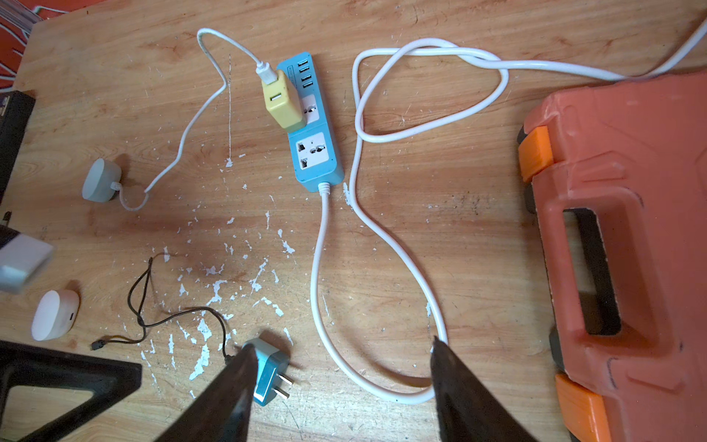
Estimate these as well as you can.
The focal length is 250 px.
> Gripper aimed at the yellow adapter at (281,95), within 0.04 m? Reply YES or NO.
NO
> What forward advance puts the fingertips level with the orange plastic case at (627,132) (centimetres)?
approximately 12.8 cm
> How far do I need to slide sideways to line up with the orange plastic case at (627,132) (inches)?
right by 8.2 in
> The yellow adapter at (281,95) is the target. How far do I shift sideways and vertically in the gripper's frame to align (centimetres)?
left by 6.7 cm, up by 7.7 cm
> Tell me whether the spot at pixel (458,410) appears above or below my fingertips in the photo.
below
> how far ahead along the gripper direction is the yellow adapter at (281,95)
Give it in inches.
approximately 8.1 in
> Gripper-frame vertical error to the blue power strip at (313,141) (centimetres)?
up by 3.2 cm
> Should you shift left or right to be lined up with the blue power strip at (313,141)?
left
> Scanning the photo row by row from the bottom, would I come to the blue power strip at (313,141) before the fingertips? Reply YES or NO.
NO
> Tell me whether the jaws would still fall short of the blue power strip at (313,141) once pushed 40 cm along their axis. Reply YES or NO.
NO
